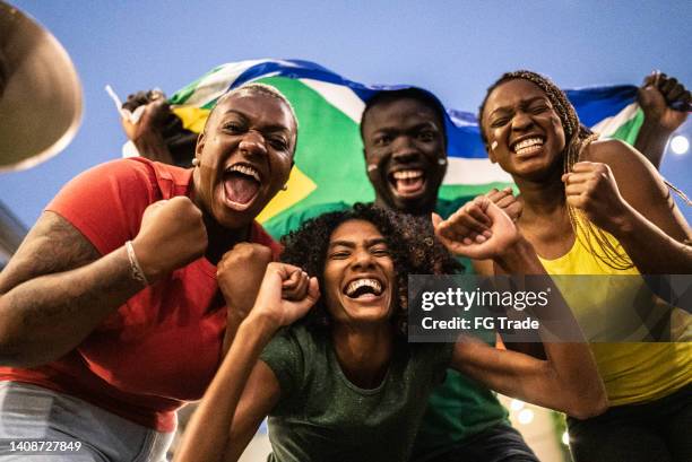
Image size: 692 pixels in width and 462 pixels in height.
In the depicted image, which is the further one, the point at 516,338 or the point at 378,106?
the point at 378,106

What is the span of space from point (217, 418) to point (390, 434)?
305 mm

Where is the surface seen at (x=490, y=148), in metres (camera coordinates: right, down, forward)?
(0.30, -0.17, 1.32)

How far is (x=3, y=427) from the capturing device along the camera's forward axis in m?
1.00

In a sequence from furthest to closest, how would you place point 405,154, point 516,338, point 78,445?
point 405,154
point 516,338
point 78,445

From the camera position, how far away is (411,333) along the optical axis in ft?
3.82

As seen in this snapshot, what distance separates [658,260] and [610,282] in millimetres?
107

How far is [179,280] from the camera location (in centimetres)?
111

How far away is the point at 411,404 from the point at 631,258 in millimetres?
481

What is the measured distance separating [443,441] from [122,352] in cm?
65

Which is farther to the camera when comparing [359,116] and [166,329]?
[359,116]

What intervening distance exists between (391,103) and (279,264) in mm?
678

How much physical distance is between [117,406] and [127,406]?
0.07 ft

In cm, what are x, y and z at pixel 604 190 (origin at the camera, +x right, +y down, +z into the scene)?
(43, -7, 105)

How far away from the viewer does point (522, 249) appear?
1103 millimetres

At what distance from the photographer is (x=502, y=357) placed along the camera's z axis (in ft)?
3.85

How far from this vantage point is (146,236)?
0.92 metres

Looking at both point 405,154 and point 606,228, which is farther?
point 405,154

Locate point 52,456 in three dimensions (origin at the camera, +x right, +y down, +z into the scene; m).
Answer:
(-0.46, 0.35, 0.98)

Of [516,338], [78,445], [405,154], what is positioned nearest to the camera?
[78,445]

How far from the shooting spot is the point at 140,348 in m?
1.05

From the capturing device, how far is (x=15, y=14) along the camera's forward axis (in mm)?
1053

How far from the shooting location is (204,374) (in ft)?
3.59
